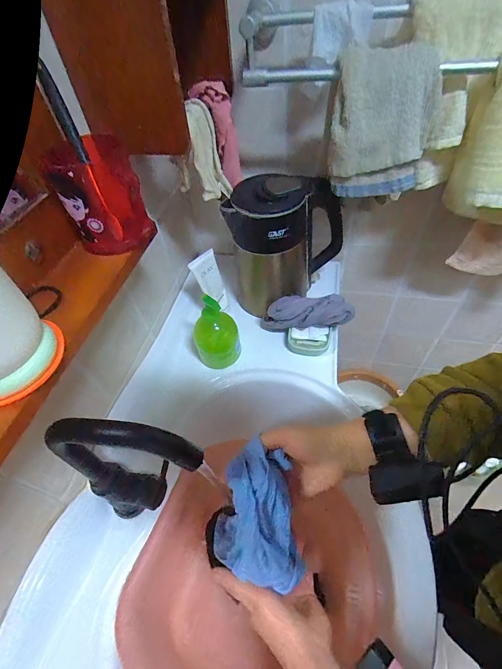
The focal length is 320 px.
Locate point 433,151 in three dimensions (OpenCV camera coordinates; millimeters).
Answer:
(267, -268, 462)

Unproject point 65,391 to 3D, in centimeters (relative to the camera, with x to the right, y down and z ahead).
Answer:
(-24.5, 7.5, 41.8)

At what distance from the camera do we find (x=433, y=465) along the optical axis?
0.32 m

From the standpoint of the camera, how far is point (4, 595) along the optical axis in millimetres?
359

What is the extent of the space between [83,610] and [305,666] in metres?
0.28

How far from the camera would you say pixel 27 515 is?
38.7 cm

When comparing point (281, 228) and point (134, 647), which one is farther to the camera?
point (281, 228)

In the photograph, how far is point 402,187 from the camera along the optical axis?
46.8 cm

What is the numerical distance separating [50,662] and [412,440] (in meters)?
0.49

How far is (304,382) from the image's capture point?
596 millimetres

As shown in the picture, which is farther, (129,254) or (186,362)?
(186,362)

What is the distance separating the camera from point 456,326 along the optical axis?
2.826 feet

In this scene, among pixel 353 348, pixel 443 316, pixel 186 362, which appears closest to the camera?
pixel 186 362

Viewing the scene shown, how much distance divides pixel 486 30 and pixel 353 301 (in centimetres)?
56.6

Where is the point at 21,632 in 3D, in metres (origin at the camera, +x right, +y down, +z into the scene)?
(-0.275, 0.356, 0.377)

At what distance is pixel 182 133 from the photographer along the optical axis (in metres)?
0.39

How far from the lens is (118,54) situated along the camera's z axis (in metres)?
0.33

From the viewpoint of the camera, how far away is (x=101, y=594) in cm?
40.4

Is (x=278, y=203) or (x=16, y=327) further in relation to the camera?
(x=278, y=203)

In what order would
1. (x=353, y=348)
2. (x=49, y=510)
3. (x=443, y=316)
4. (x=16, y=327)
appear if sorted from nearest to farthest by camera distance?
(x=16, y=327), (x=49, y=510), (x=443, y=316), (x=353, y=348)

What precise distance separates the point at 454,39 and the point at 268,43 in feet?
0.94

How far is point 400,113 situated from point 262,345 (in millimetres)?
426

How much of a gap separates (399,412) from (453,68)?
1.409ft
